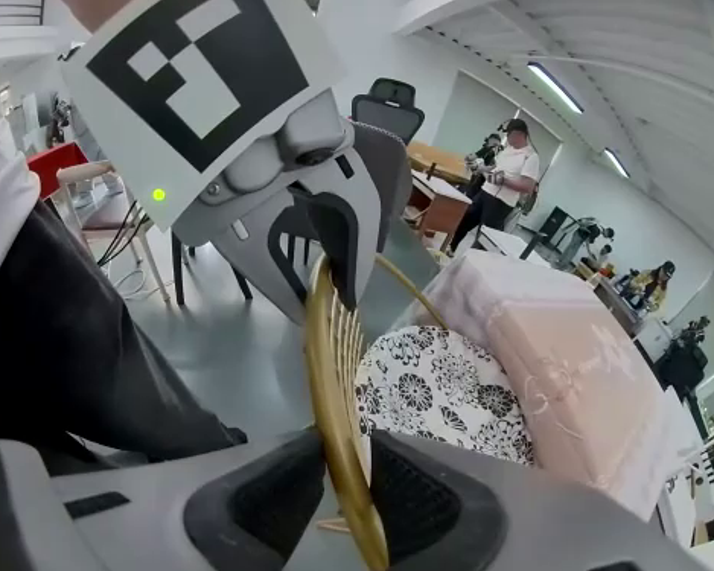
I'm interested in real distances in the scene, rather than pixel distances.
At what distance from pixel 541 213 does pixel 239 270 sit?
617.4 centimetres

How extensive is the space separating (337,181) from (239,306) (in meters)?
1.06

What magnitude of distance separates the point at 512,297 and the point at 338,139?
0.44 metres

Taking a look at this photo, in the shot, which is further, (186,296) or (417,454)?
(186,296)

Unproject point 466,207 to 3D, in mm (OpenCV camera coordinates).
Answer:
(993, -724, 1982)

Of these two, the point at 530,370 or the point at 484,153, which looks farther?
the point at 484,153

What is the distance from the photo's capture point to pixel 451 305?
1.668ft

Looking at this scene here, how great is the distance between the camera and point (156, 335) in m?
0.78

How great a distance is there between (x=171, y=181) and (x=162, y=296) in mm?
1263

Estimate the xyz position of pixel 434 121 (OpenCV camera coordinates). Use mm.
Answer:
(1342, -2877, 3549)

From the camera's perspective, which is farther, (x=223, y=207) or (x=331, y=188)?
(x=331, y=188)

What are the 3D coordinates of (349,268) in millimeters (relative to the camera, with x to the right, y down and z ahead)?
(-5, -12, 160)

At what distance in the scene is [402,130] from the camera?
1551mm

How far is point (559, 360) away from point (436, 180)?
2.41 meters

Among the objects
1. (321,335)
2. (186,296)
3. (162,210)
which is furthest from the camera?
(186,296)

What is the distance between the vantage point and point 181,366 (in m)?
0.73

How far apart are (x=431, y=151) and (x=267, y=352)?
382.0 cm

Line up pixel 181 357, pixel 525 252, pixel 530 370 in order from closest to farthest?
pixel 530 370 < pixel 181 357 < pixel 525 252

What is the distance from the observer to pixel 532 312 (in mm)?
376

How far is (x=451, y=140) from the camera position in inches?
149.82

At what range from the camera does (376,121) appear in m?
1.50

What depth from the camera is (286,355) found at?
0.90 meters

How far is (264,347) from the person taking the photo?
2.945ft
